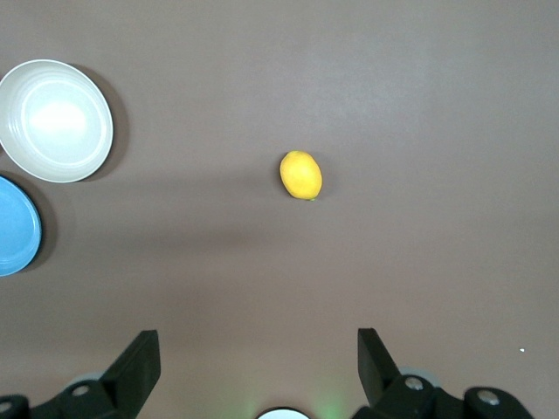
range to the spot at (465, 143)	570 millimeters
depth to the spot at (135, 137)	579 millimeters
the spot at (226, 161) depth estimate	585 millimeters
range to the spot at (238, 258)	626 millimeters
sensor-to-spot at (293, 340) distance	662 millimeters
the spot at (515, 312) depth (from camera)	638 millimeters
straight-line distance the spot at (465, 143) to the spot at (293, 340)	478 millimeters
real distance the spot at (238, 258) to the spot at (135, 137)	279 millimeters
